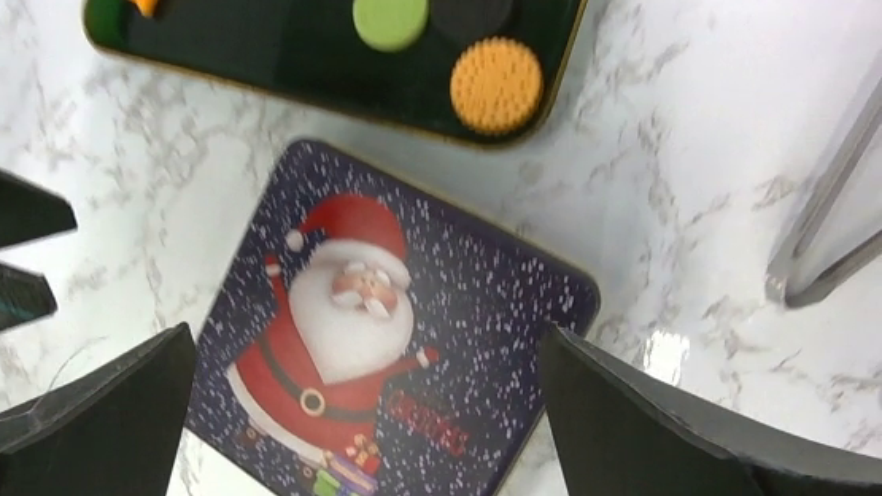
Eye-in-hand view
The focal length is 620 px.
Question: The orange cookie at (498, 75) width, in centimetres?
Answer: 4.8 centimetres

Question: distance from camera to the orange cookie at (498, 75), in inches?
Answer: 12.7 inches

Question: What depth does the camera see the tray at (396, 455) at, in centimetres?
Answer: 28.8 centimetres

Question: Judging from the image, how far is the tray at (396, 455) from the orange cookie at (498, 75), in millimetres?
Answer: 197 millimetres

